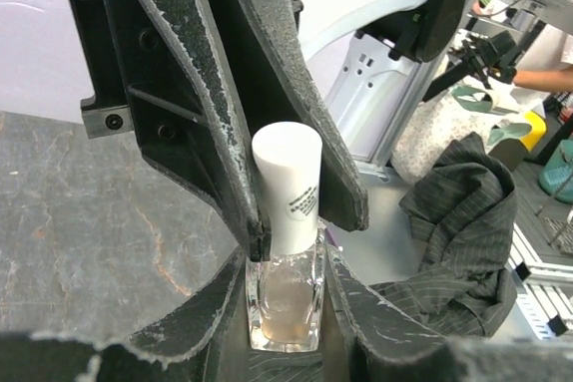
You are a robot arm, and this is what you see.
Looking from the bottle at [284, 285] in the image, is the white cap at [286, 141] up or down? up
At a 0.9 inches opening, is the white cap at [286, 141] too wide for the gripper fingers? no
